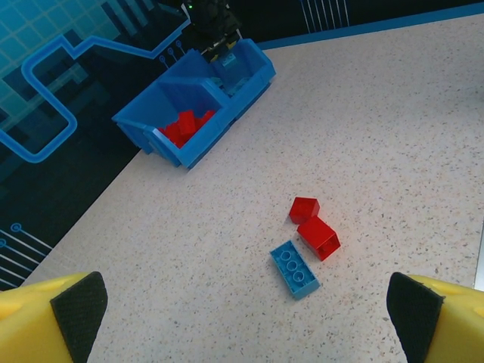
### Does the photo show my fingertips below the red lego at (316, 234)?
Yep.

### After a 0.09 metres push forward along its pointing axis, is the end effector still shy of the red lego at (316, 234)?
yep

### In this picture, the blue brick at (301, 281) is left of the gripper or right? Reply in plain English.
From what I can see, right.

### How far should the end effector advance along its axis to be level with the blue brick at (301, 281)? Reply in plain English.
0.179 metres.

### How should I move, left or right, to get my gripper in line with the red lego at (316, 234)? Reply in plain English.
Right, I think.

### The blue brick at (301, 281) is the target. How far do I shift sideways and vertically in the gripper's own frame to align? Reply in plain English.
The gripper should go 0.063 metres to the right and 0.180 metres down.

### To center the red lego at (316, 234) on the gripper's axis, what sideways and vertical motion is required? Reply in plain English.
The in-plane displacement from the gripper axis to the red lego at (316, 234) amounts to 0.084 metres to the right and 0.144 metres down.

